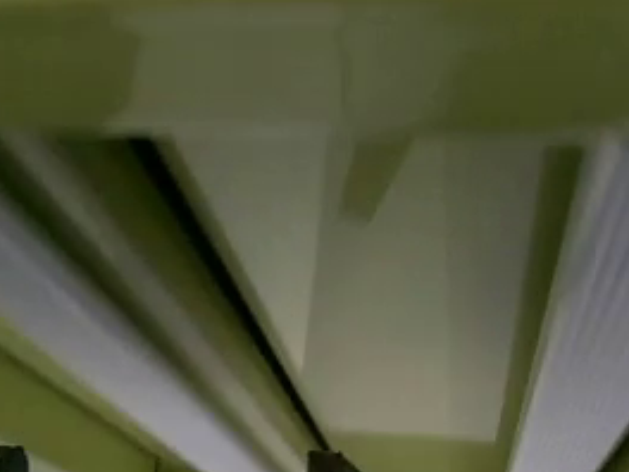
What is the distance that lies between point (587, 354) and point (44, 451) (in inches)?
6.26

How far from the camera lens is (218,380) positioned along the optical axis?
148 millimetres

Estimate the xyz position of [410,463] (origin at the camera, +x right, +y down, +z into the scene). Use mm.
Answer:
(24, 57, 232)

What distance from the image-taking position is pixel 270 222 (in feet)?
0.375

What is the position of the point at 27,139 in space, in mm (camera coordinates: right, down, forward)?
(-25, -8, 80)

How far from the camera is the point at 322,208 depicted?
4.31 inches

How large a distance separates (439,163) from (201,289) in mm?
46

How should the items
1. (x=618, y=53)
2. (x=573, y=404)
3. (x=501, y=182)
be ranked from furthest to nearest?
(x=573, y=404), (x=501, y=182), (x=618, y=53)

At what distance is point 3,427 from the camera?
0.203 meters

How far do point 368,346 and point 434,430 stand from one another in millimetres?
53

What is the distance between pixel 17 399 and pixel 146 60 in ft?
0.551

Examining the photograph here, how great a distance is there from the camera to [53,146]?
0.083 m

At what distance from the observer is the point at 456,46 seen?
53 mm

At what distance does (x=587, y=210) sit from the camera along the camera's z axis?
0.076 meters

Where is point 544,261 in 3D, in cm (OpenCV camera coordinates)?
(2.7, 0.3, 11.4)

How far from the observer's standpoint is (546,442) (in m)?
0.140

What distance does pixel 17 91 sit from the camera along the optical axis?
0.063m

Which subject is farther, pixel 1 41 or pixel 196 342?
pixel 196 342

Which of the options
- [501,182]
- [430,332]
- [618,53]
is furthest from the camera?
[430,332]

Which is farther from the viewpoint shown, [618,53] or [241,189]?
[241,189]

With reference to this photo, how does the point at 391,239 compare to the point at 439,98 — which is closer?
the point at 439,98

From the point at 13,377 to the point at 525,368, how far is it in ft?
0.380

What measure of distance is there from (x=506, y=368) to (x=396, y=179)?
6.2 centimetres
